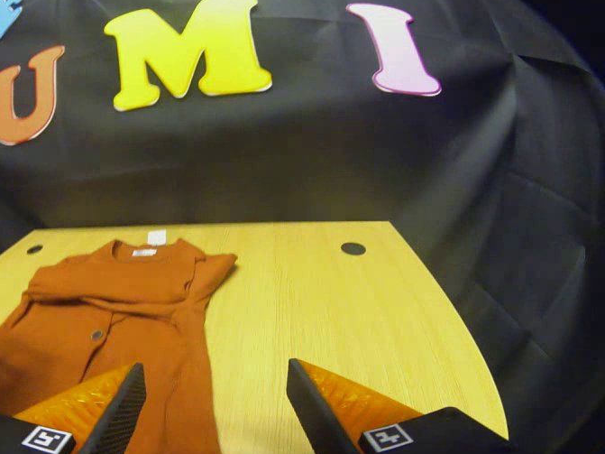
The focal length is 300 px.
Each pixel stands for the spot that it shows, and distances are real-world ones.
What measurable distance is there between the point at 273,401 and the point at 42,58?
3.251ft

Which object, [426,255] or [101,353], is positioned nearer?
[101,353]

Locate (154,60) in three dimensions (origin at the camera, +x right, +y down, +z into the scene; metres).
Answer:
(-0.280, -0.423, 0.472)

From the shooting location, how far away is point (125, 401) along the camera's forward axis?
0.083 meters

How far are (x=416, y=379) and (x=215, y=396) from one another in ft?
0.809

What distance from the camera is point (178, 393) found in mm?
255

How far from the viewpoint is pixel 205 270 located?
0.473 metres

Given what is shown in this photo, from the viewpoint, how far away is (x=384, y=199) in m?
0.704

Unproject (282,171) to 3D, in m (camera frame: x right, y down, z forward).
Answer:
(-0.040, -0.142, 0.641)

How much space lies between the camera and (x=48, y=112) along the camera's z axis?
478 mm

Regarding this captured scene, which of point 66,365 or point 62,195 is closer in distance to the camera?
point 66,365

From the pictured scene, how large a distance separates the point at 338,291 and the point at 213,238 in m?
0.330

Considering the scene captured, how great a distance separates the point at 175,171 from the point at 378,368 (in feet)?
1.963

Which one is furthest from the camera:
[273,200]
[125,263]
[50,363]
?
[273,200]

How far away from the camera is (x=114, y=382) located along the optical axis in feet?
0.300

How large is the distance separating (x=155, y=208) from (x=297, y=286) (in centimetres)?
44.1

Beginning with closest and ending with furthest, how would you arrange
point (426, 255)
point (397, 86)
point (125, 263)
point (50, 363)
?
point (50, 363) → point (125, 263) → point (397, 86) → point (426, 255)

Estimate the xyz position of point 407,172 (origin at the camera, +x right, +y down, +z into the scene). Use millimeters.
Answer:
(264, -148, 666)

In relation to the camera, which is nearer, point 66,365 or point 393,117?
point 66,365

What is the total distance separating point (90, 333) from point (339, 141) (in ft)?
2.055

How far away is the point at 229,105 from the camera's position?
0.540 metres

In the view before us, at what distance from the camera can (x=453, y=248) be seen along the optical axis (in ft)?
2.486

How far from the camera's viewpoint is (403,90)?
553 millimetres
